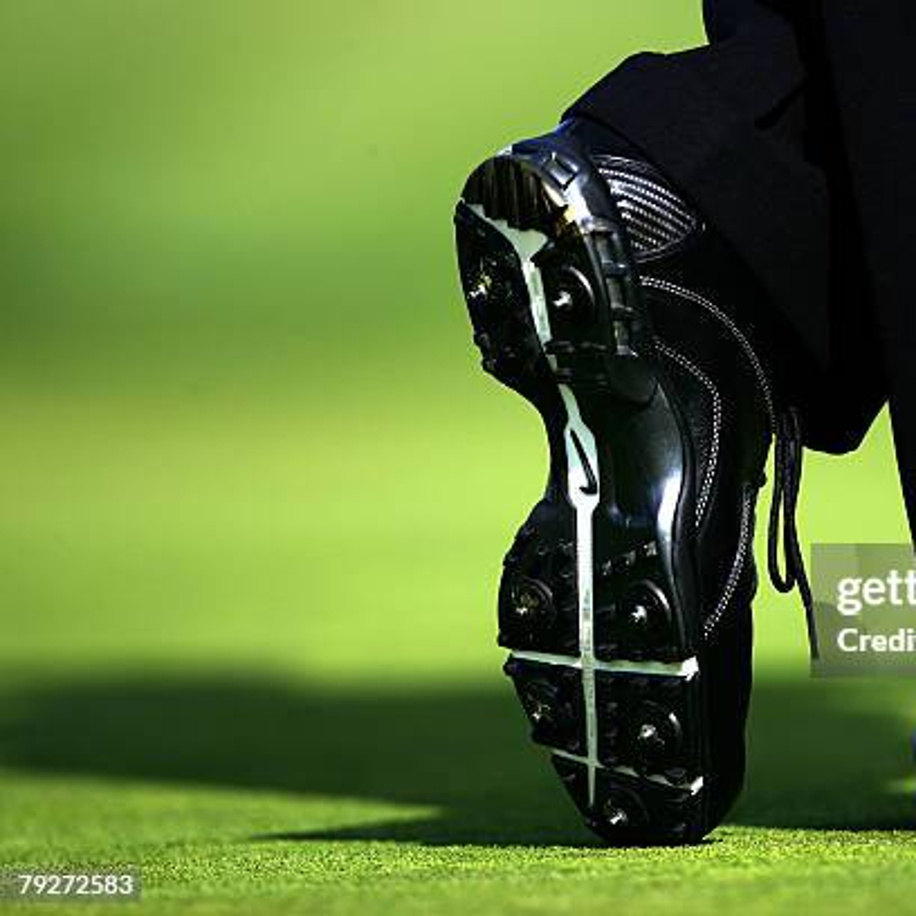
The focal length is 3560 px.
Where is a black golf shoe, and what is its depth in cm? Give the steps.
Pixel: (625, 474)
Endpoints: (584, 131), (665, 838)
Apparent size = sqrt((665 - 584)^2 + (838 - 131)^2) = 712 px
True size ≈ 28.5 cm
Depth = focal length * true size / apparent size = 3560 * 28.5 / 712 = 142.5 cm
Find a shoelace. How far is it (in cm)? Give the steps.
Pixel: (789, 519)
Endpoints: (782, 411), (811, 656)
Apparent size = sqrt((811 - 782)^2 + (656 - 411)^2) = 247 px
True size ≈ 10.4 cm
Depth = focal length * true size / apparent size = 3560 * 10.4 / 247 = 149.9 cm
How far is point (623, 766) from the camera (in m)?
1.43
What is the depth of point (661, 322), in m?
1.43
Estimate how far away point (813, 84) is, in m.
1.48
